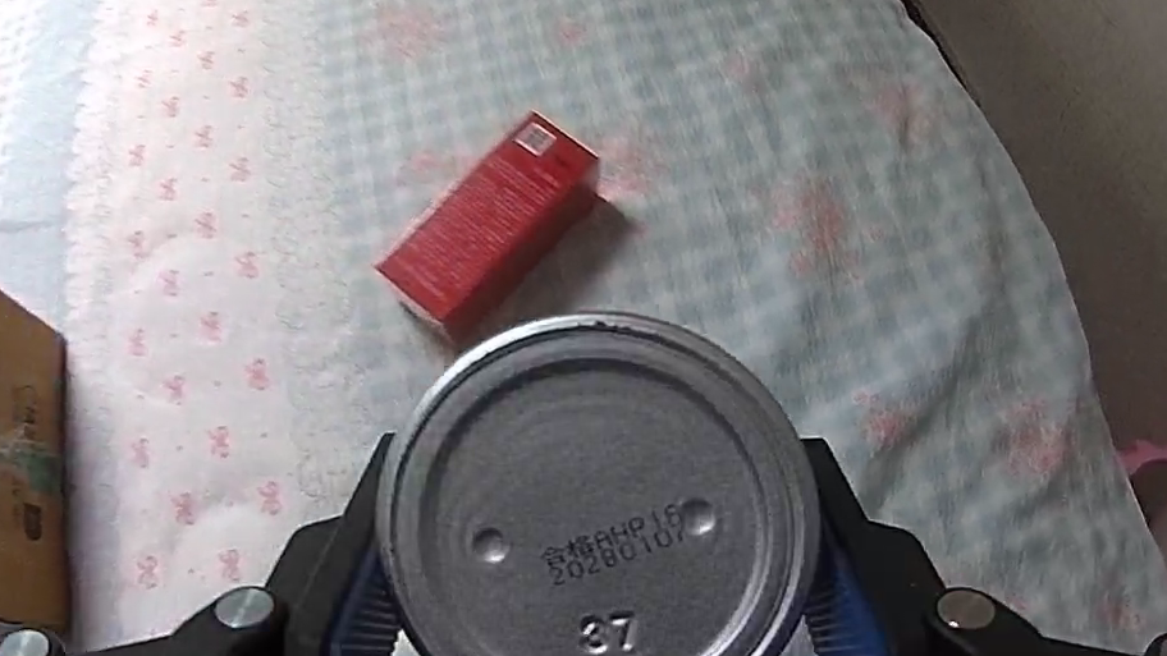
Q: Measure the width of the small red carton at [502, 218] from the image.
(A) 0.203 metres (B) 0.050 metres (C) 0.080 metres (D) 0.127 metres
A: (B)
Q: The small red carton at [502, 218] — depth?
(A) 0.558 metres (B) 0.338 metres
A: (B)
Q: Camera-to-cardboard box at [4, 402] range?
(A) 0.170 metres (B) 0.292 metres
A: (B)
